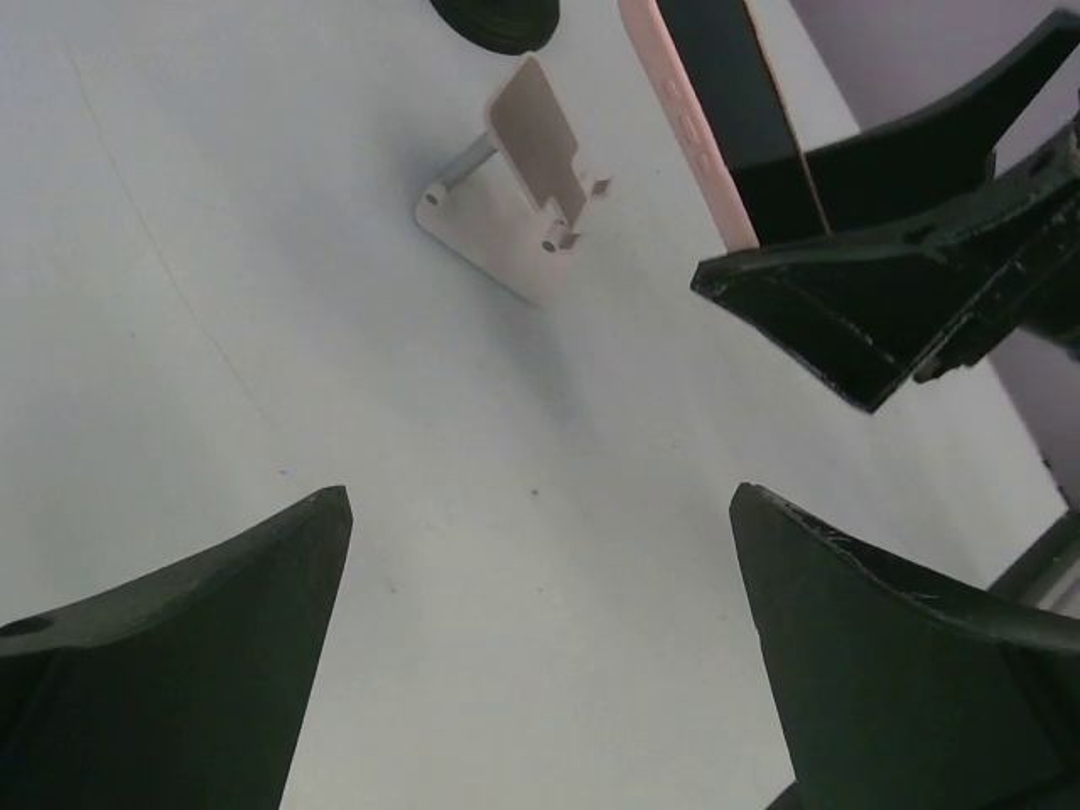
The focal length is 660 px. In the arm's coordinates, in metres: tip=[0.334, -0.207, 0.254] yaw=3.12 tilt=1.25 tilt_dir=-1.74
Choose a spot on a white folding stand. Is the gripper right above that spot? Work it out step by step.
White folding stand: at (512, 220)
Spot straight below the gripper: (363, 578)
Offset right in the image ≈ 0.082 m
Offset up in the image ≈ 0.250 m
Image right, in the arm's axes = (cos(yaw), sin(yaw)) = (cos(3.12), sin(3.12)) = (-1.000, 0.022)
Image up, in the arm's axes = (-sin(yaw), cos(yaw)) = (-0.022, -1.000)
Move = offset right · image right + offset up · image up = 0.082 · (-1.000, 0.022) + 0.250 · (-0.022, -1.000) = (-0.088, -0.248) m
Target = tip + move = (0.334, -0.207) + (-0.088, -0.248) = (0.246, -0.455) m
Length of the move = √((-0.088)² + (-0.248)²) = 0.263 m
Lined up (within 0.02 m)? 0.263 ≥ 0.02, so no
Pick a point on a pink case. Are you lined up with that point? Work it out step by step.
Pink case: at (643, 26)
Spot straight below the gripper: (363, 578)
Offset right in the image ≈ 0.031 m
Offset up in the image ≈ 0.145 m
Image right, in the arm's axes = (cos(yaw), sin(yaw)) = (cos(3.12), sin(3.12)) = (-1.000, 0.022)
Image up, in the arm's axes = (-sin(yaw), cos(yaw)) = (-0.022, -1.000)
Move = offset right · image right + offset up · image up = 0.031 · (-1.000, 0.022) + 0.145 · (-0.022, -1.000) = (-0.034, -0.144) m
Target = tip + move = (0.334, -0.207) + (-0.034, -0.144) = (0.300, -0.351) m
Length of the move = √((-0.034)² + (-0.144)²) = 0.148 m
Lined up (within 0.02 m)? 0.148 ≥ 0.02, so no
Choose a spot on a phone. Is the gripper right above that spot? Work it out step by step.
Phone: at (699, 49)
Spot straight below the gripper: (363, 578)
Offset right in the image ≈ 0.052 m
Offset up in the image ≈ 0.144 m
Image right, in the arm's axes = (cos(yaw), sin(yaw)) = (cos(3.12), sin(3.12)) = (-1.000, 0.022)
Image up, in the arm's axes = (-sin(yaw), cos(yaw)) = (-0.022, -1.000)
Move = offset right · image right + offset up · image up = 0.052 · (-1.000, 0.022) + 0.144 · (-0.022, -1.000) = (-0.055, -0.143) m
Target = tip + move = (0.334, -0.207) + (-0.055, -0.143) = (0.279, -0.350) m
Length of the move = √((-0.055)² + (-0.143)²) = 0.153 m
Lined up (within 0.02 m)? 0.153 ≥ 0.02, so no
